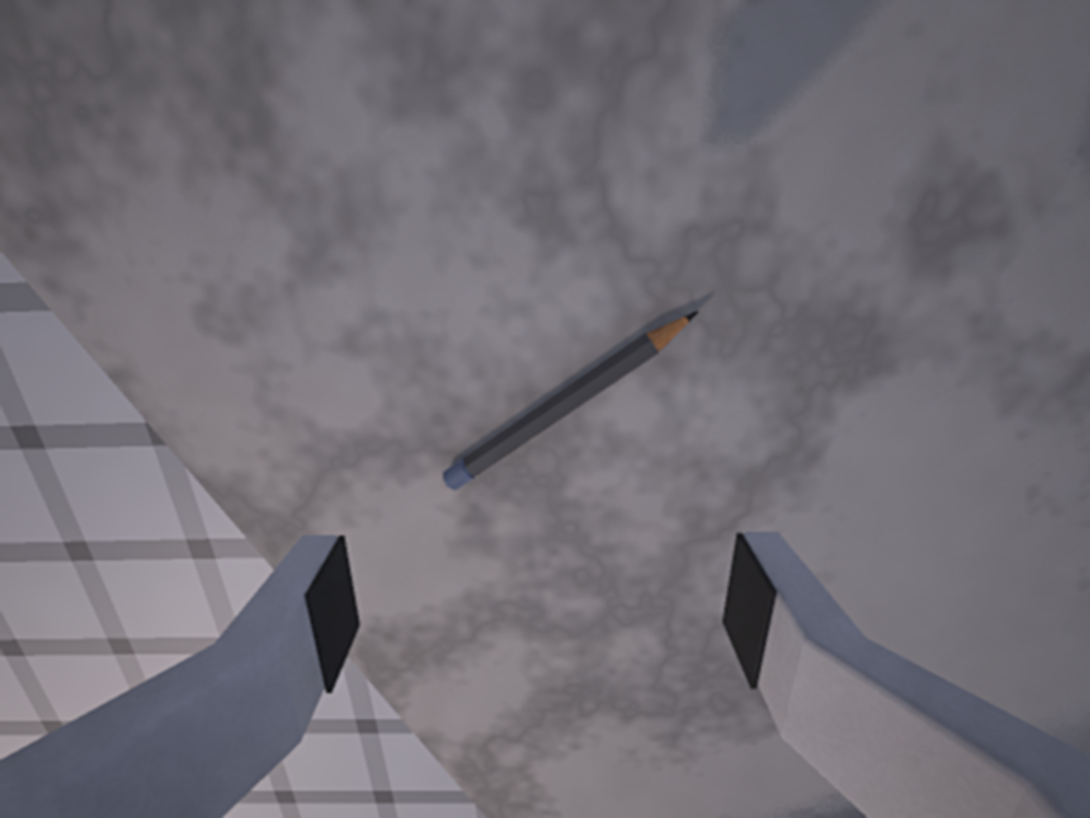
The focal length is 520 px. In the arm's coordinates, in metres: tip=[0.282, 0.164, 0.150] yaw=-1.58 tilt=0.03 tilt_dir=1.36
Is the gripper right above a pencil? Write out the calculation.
Pencil: pixel (562, 403)
Where the gripper would land: (548, 427)
Error right in the picture ≈ 0.005 m
Error up in the picture ≈ 0.011 m
Picture right, in the arm's axes = (cos(yaw), sin(yaw)) = (cos(-1.58), sin(-1.58)) = (-0.009, -1.000)
Picture up, in the arm's axes = (-sin(yaw), cos(yaw)) = (1.000, -0.009)
Move = error right * picture right + error up * picture up = 0.005 * (-0.009, -1.000) + 0.011 * (1.000, -0.009) = (0.011, -0.005) m
Goal = tip + move = (0.282, 0.164) + (0.011, -0.005) = (0.293, 0.159) m
Distance to move = sqrt(0.011^2 + (-0.005)^2) = 0.012 m
Lined up (within 0.02 m)? 0.012 < 0.02, so yes
